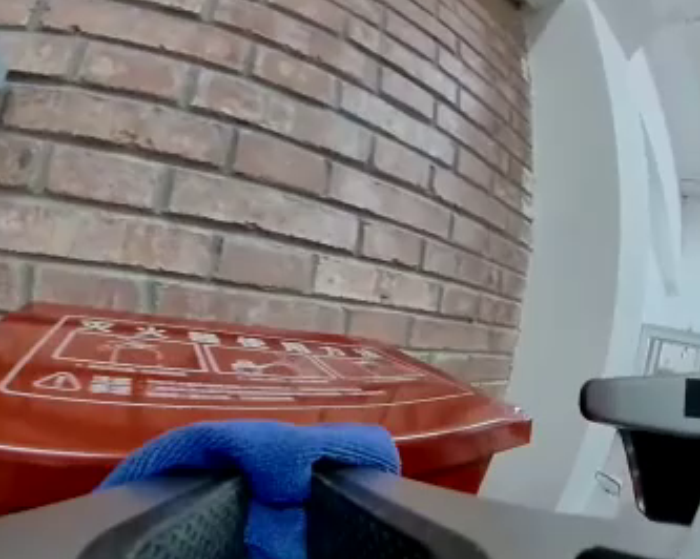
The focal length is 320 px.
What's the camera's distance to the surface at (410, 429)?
15.1 centimetres

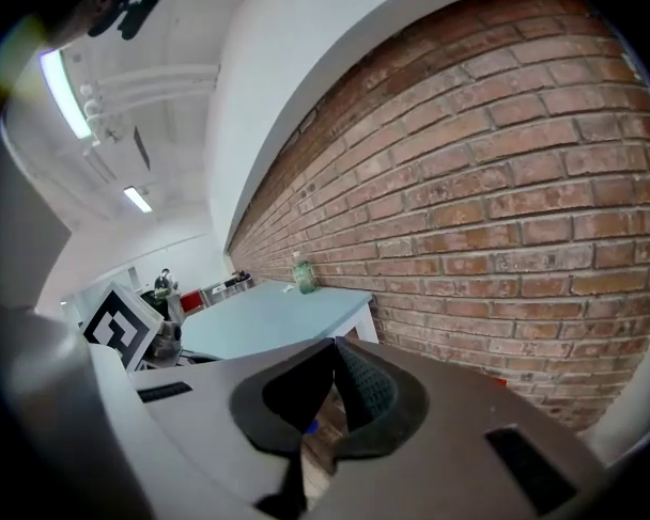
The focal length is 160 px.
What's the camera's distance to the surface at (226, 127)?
87.1 centimetres

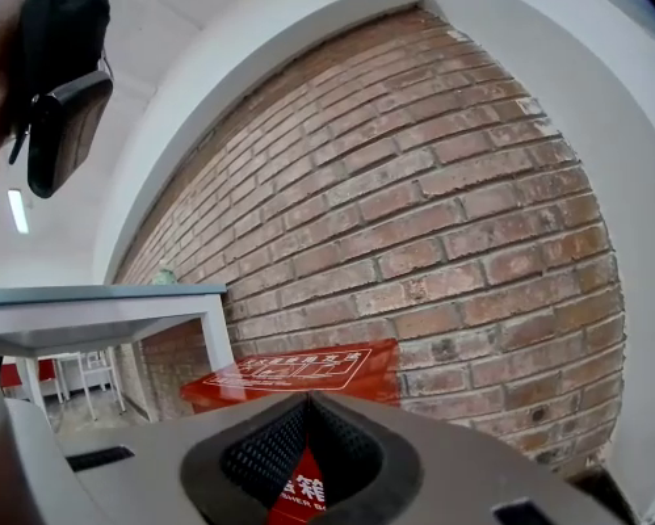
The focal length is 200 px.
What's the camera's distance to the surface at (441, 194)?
34.7 centimetres

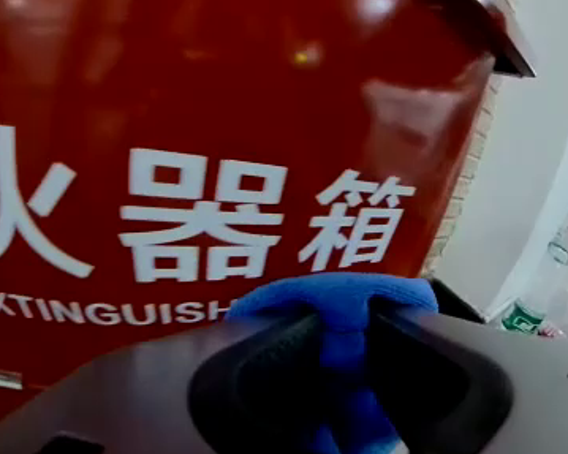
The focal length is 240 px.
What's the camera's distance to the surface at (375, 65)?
5.9 centimetres

